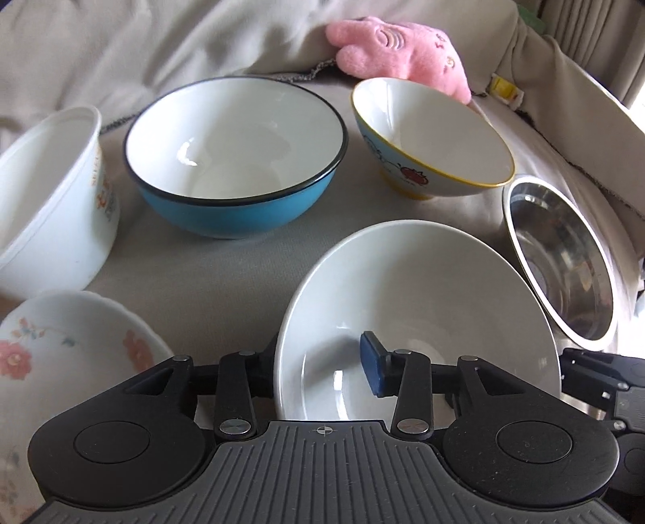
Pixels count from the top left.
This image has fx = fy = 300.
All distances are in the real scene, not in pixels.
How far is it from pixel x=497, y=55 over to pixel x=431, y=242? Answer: 0.646 m.
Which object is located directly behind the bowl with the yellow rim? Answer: A pink plush toy
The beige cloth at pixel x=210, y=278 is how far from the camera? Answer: 0.220 m.
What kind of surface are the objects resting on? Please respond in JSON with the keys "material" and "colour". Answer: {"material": "fabric", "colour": "beige"}
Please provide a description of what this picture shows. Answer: A black gripper is positioned in front of several bowls of differing colours and materials, a flower-patterned dish and a pink plush toy, all arranged on pale fabric.
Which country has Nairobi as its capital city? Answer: Nairobi is the capital city of Kenya.
